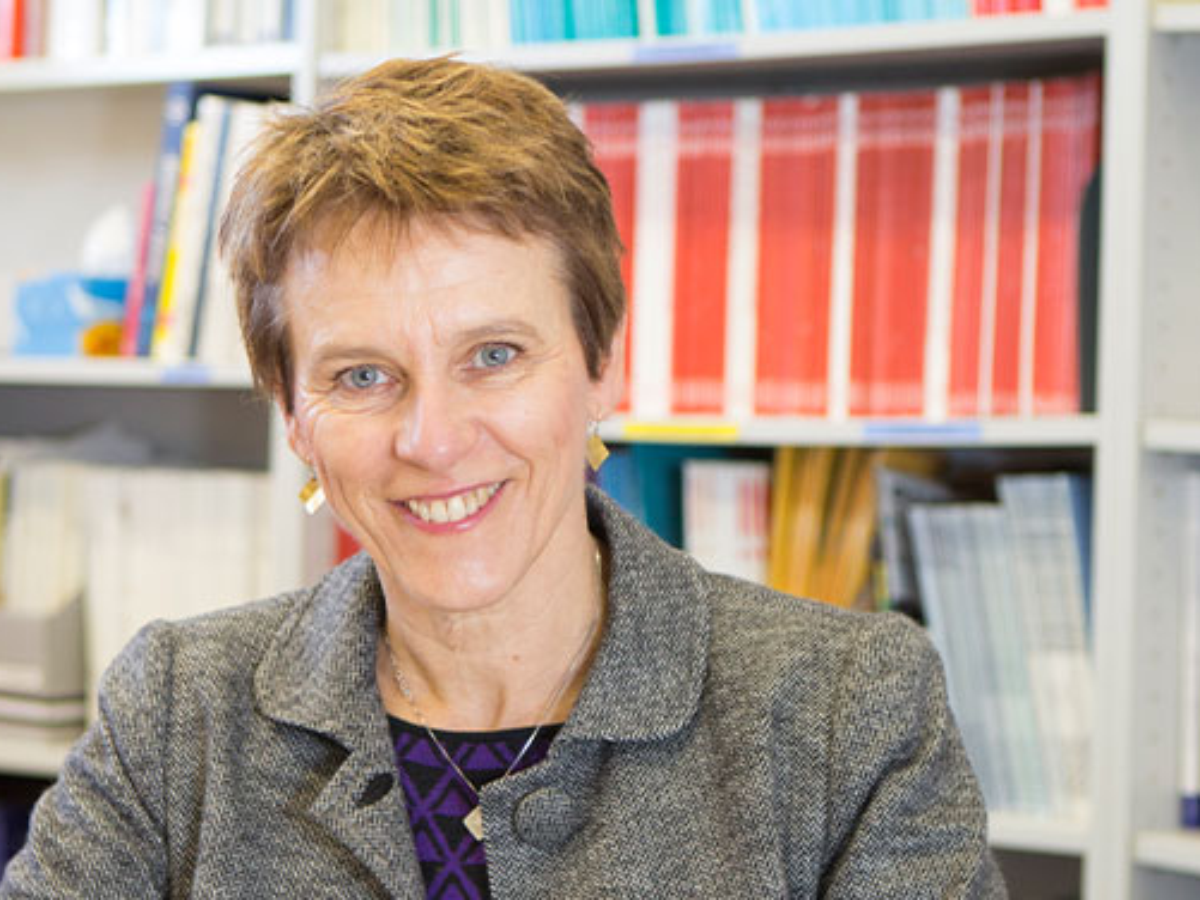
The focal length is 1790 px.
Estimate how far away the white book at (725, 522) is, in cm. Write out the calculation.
Endpoints: (727, 461), (727, 574)
True size ≈ 13.4 cm
Apparent size = 574 - 461 = 113 px
Depth = focal length · true size / apparent size = 1790 · 13.4 / 113 = 212.3 cm
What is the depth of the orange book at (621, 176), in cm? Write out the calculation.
Endpoints: (617, 104), (617, 409)
True size ≈ 35.9 cm
Apparent size = 409 - 104 = 305 px
Depth = focal length · true size / apparent size = 1790 · 35.9 / 305 = 210.7 cm
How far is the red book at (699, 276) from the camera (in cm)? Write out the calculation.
Endpoints: (707, 102), (697, 414)
True size ≈ 36.1 cm
Apparent size = √((707 - 697)² + (414 - 102)²) = 312 px
Depth = focal length · true size / apparent size = 1790 · 36.1 / 312 = 207.1 cm
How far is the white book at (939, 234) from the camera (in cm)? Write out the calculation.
Endpoints: (949, 87), (934, 422)
True size ≈ 37.0 cm
Apparent size = √((949 - 934)² + (422 - 87)²) = 335 px
Depth = focal length · true size / apparent size = 1790 · 37.0 / 335 = 197.7 cm
